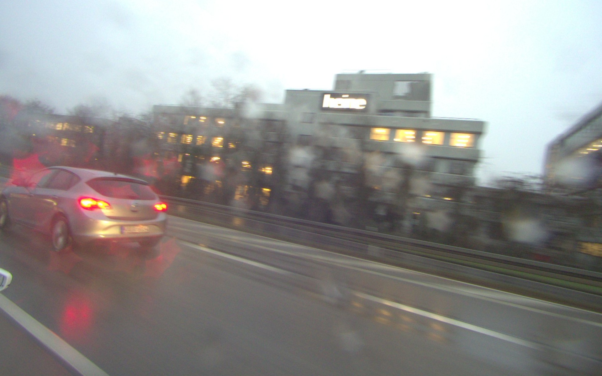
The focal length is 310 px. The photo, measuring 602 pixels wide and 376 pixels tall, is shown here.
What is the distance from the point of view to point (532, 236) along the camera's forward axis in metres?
25.8

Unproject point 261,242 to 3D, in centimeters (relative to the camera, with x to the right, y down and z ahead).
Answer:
(-125, 137, 944)

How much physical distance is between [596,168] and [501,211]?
17480 millimetres

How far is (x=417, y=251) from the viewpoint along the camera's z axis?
8.88 metres

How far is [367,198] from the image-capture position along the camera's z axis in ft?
106

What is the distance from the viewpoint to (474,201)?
24.6 meters

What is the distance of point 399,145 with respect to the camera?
4351 centimetres

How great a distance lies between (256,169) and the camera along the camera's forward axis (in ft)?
108

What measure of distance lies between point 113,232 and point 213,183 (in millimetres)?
35763

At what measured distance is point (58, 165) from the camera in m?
46.3

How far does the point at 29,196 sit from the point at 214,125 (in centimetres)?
4238

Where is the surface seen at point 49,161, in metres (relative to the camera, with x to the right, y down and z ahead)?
(-39.92, -5.25, 48.80)

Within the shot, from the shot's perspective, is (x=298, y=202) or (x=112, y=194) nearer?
(x=112, y=194)

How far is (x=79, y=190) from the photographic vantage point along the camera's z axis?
16.4 feet

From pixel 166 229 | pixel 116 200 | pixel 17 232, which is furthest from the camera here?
pixel 17 232

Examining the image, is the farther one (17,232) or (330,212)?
(330,212)

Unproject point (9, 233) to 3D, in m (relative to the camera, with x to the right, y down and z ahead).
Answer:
(-5.76, 0.71, 6.09)

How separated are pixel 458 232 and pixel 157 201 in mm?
28885

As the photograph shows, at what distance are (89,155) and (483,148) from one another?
5353 cm

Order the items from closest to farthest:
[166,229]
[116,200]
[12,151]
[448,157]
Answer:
[116,200] → [166,229] → [448,157] → [12,151]

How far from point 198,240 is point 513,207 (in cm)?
2889

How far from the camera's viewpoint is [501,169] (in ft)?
88.5

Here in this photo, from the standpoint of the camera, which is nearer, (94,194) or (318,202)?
(94,194)
